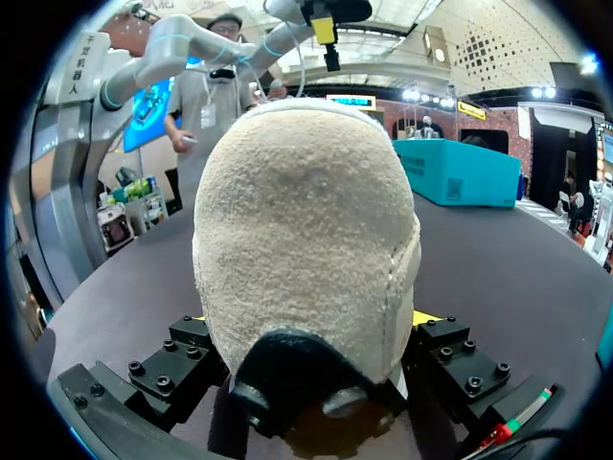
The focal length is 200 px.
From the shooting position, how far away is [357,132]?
0.170 ft

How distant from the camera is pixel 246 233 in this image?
1.96 inches

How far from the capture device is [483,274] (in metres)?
0.158

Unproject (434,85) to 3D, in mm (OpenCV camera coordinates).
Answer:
(3152, -4135, 3730)

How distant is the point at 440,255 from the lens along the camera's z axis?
201mm

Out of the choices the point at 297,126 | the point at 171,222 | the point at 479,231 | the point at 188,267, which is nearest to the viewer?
the point at 297,126

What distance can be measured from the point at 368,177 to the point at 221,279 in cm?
4.9

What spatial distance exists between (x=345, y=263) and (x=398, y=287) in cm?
1.8

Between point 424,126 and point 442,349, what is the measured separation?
5.146m

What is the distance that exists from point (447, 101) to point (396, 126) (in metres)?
1.881

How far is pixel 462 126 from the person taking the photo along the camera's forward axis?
12.876ft

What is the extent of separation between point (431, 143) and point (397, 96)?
5.489 meters

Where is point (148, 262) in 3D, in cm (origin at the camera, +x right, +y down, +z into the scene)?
(-24.5, 3.8, 21.1)

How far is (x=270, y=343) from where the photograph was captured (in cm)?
4.6

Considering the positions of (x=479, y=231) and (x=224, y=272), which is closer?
(x=224, y=272)

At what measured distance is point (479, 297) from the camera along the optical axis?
0.132 meters

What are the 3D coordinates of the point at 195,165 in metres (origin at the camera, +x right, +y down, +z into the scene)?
(-0.568, -0.322, 0.757)

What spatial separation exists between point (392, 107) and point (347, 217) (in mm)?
5655

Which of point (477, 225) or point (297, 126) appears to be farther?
point (477, 225)

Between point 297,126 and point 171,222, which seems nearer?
point 297,126

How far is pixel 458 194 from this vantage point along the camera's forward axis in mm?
354

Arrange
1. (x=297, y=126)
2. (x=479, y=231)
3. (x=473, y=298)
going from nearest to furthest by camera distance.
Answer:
(x=297, y=126) → (x=473, y=298) → (x=479, y=231)

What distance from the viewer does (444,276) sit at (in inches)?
6.57
